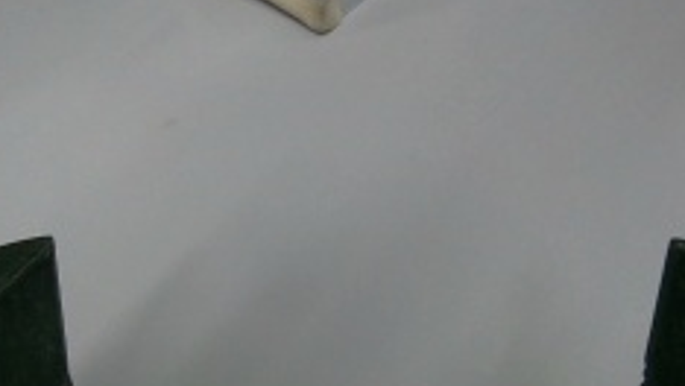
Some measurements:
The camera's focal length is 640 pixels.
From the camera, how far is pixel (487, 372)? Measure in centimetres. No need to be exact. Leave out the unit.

17

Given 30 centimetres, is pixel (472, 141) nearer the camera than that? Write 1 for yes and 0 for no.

1

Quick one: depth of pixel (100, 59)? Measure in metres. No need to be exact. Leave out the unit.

0.23

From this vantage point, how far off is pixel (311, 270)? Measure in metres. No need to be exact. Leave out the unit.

0.18

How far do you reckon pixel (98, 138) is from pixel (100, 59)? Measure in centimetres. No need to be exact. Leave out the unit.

4

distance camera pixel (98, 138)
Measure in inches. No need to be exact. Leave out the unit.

8

